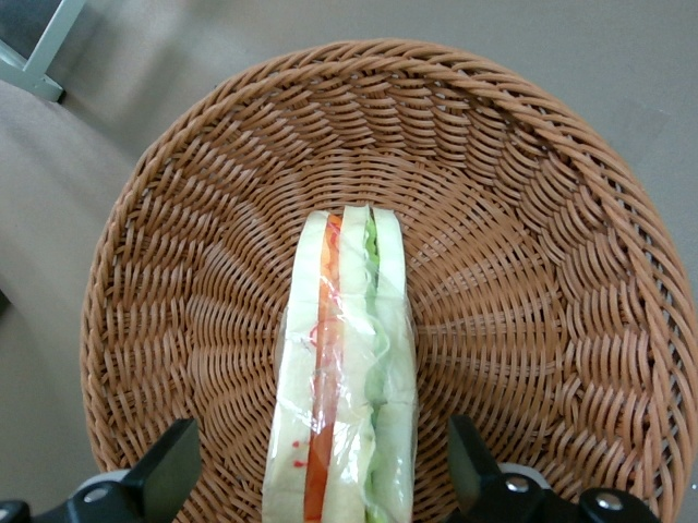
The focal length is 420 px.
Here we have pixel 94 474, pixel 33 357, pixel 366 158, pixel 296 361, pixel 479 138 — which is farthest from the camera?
pixel 33 357

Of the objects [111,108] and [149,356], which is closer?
[149,356]

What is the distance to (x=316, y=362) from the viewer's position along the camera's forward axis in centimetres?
15.5

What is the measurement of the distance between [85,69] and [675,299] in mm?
403

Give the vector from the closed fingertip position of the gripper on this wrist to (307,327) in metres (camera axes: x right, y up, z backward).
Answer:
(-0.006, 0.029, -0.003)

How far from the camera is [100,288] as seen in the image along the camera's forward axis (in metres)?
0.23

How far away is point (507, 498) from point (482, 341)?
0.13 meters

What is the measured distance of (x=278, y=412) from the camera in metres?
0.14

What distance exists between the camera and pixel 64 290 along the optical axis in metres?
0.32

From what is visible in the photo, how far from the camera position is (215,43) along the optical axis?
0.29 meters

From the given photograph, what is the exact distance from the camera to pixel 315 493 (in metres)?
0.13

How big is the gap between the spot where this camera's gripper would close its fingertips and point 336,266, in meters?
0.06

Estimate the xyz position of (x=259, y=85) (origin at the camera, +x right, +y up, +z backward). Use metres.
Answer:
(-0.047, 0.092, -0.211)

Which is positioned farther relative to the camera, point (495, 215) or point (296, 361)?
point (495, 215)

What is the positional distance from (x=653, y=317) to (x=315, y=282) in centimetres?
13.3

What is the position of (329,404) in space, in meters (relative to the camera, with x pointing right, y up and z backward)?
(-0.008, -0.047, -0.144)

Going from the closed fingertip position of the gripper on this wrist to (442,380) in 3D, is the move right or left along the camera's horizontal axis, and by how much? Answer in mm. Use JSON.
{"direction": "right", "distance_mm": 60}

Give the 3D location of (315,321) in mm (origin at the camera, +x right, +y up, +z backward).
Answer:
(-15, -22, -169)

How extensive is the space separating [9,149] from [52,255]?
10.1cm

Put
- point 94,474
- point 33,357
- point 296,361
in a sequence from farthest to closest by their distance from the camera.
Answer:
point 33,357
point 94,474
point 296,361

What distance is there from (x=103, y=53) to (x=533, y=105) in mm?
318

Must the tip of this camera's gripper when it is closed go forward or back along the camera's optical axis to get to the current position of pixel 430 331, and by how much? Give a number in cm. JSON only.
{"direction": "forward", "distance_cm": 6.2}

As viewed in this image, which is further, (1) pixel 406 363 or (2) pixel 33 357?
(2) pixel 33 357

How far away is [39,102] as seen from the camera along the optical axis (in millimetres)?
335

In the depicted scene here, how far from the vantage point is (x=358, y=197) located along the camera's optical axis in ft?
0.78

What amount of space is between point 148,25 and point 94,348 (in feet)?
0.78

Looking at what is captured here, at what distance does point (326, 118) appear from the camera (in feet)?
0.76
